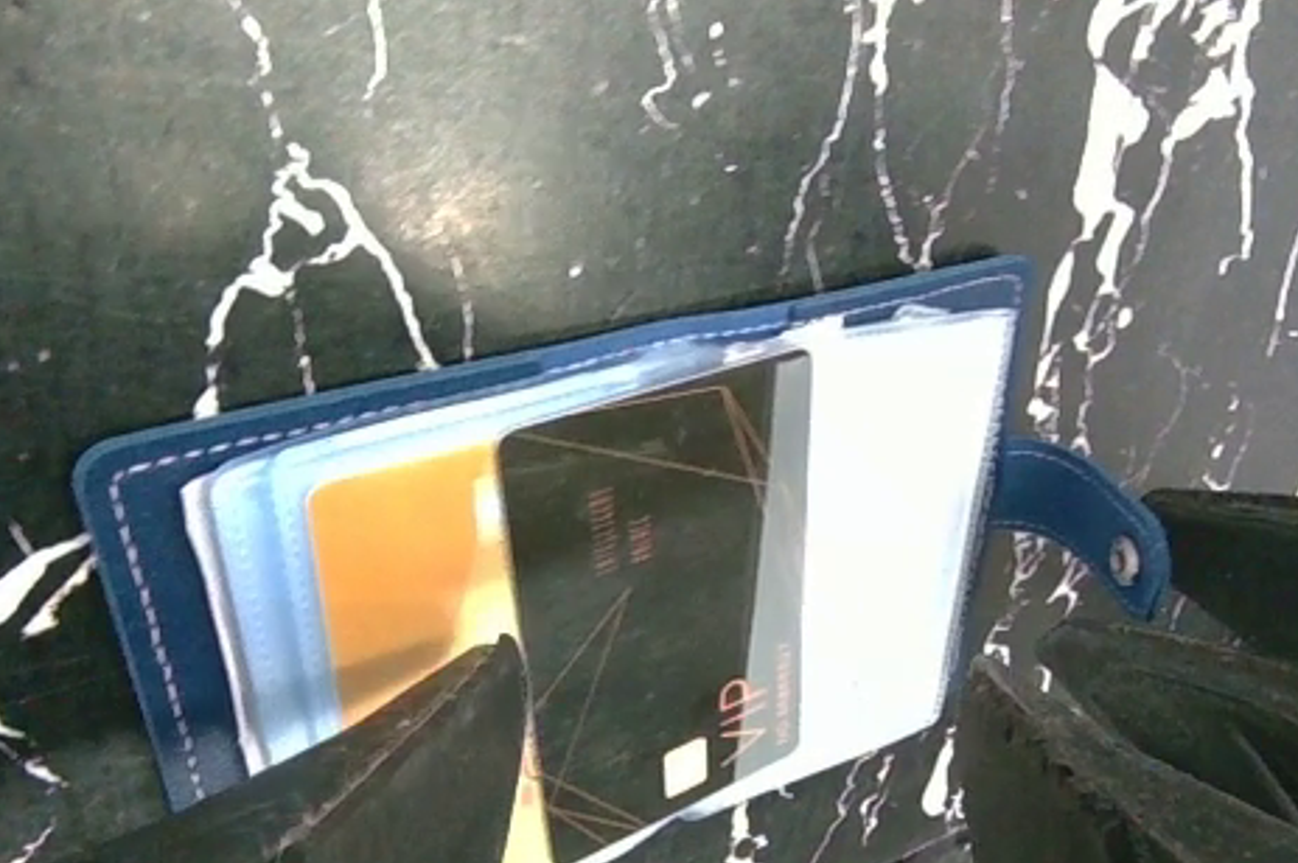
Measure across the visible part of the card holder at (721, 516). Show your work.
Physical span ≈ 17.1 cm
Edges: (143, 708), (1128, 501)
Span in pixels = √((1128 - 143)² + (708 - 501)²) = 1007 px
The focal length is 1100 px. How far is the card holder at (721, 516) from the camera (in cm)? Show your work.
Depth = focal length · physical span / span in pixels = 1100 · 17.1 / 1007 = 18.7 cm
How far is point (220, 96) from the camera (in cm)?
11.8
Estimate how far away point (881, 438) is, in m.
0.197
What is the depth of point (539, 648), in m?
0.170
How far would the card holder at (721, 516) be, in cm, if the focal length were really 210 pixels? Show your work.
Depth = focal length · physical span / span in pixels = 210 · 17.1 / 1007 = 3.6 cm
